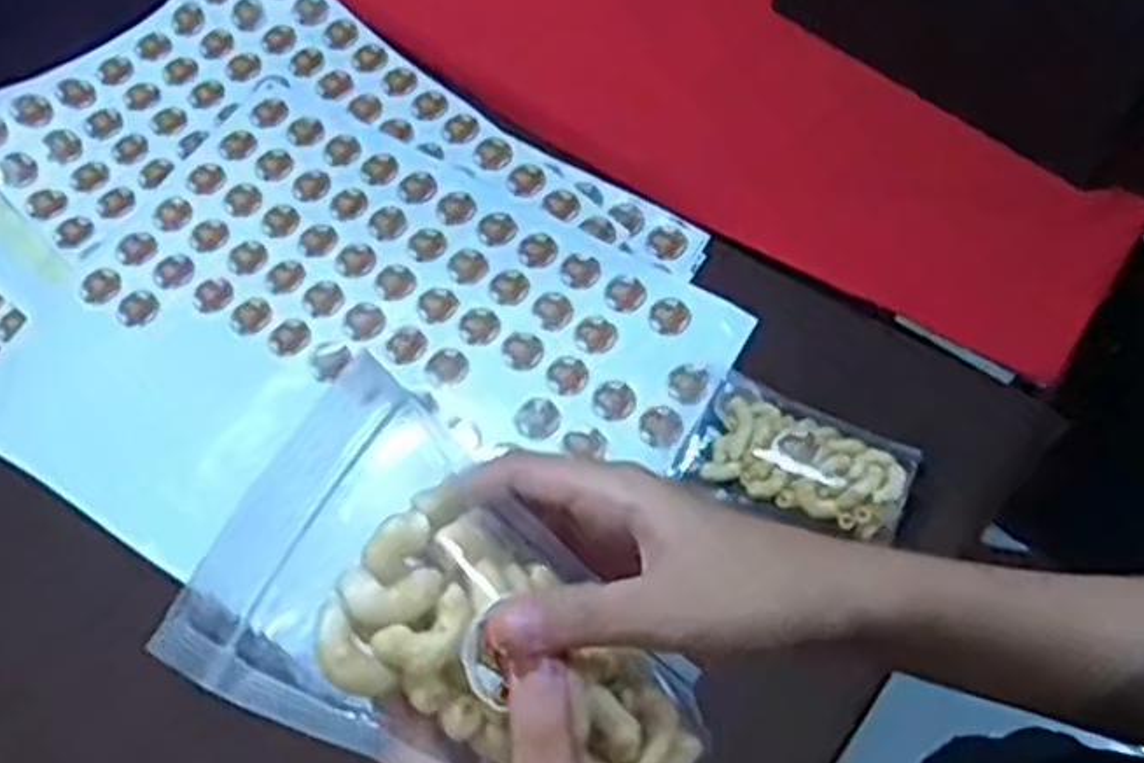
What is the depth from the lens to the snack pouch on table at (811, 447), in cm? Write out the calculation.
Opposite edges: (697, 425), (903, 514)
True size across the line of sight ≈ 15.0 cm
Size in the image = √((903 - 697)² + (514 - 425)²) = 224 px
Focal length ≈ 1080 px
Depth = focal length · true size / size in the image = 1080 · 15.0 / 224 = 72.3 cm
